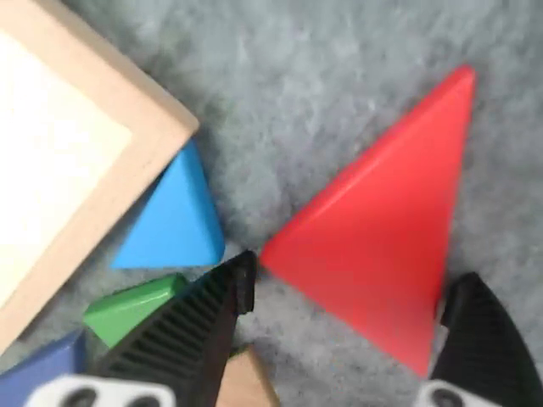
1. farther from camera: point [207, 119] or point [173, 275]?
Point [173, 275].
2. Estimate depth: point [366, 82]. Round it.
About 3 in.
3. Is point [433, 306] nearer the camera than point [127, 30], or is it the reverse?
Point [127, 30].
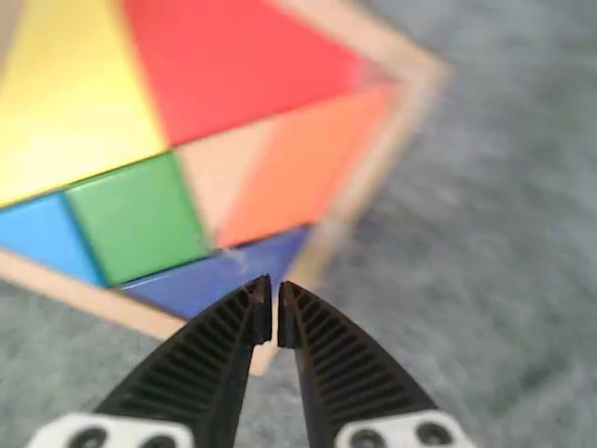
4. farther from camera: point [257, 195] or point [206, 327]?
Point [257, 195].
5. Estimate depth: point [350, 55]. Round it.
About 5 in.
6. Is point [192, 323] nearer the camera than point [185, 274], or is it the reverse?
Point [192, 323].
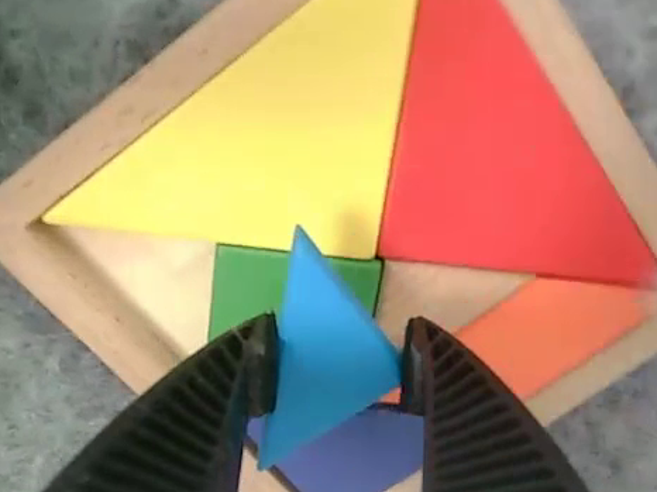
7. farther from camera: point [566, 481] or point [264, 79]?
Point [264, 79].
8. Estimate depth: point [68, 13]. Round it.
About 5 in.
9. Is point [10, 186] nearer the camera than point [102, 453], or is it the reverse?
Point [102, 453].
